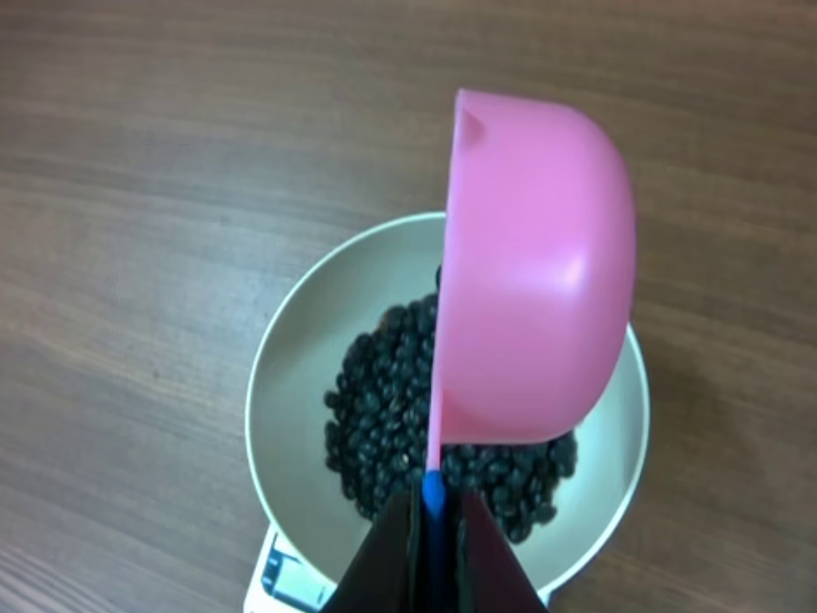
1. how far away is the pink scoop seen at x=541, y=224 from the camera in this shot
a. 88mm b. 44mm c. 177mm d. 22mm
a.
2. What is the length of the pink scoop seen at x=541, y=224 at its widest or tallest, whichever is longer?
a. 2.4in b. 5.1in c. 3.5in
a.
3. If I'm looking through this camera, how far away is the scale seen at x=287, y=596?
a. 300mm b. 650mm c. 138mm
a.
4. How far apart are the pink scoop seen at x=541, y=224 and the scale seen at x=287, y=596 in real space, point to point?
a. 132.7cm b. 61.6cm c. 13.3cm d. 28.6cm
d.
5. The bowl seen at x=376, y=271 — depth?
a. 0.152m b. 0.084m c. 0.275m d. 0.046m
c.
